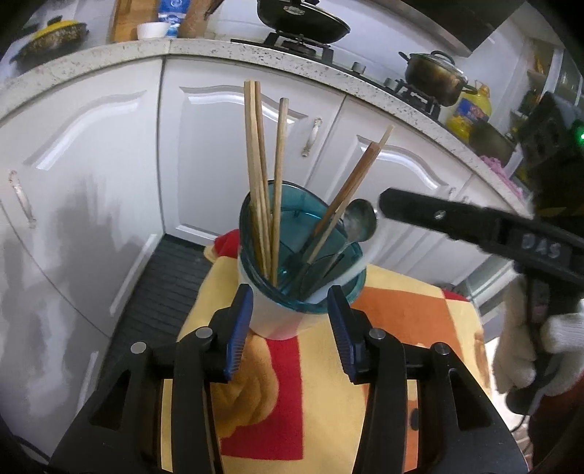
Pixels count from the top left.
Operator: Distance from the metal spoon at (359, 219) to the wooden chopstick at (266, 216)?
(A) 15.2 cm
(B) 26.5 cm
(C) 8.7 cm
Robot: C
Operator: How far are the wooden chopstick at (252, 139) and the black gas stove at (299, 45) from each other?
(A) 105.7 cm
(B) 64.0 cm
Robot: B
